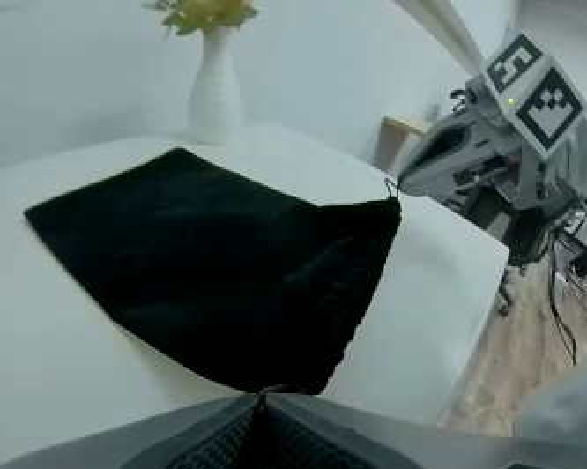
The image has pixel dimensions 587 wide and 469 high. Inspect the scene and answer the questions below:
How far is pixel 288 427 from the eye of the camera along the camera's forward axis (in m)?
0.08

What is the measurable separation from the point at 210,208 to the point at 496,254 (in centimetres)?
39.8

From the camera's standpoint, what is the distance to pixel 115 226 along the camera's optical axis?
0.23 meters

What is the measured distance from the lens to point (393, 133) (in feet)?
5.85

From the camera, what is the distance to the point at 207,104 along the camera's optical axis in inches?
16.72

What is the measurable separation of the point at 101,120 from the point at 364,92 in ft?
3.87

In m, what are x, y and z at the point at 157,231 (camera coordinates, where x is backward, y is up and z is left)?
(-0.230, 0.004, 0.127)

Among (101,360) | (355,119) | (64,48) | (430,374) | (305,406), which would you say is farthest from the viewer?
(355,119)

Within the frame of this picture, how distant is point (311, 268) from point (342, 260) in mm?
35

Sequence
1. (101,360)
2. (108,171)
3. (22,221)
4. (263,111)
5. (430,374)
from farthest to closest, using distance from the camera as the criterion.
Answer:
(263,111) → (108,171) → (22,221) → (430,374) → (101,360)

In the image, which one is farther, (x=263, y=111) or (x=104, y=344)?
(x=263, y=111)

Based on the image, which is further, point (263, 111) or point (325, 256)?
point (263, 111)

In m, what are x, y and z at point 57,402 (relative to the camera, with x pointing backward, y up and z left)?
(-0.098, -0.095, 0.133)

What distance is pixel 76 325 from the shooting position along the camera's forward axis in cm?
14.1

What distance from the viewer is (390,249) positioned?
11.63 inches

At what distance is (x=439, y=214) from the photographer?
41.3 cm

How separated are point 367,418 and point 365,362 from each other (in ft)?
0.33

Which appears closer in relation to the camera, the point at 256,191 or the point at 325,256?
the point at 325,256

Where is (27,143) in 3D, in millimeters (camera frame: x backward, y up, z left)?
(-405, 221, 567)

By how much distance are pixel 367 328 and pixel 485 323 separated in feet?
0.46

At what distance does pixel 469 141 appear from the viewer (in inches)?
9.30

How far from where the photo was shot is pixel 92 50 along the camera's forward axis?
42.6 cm

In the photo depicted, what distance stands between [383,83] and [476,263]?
136.8 centimetres
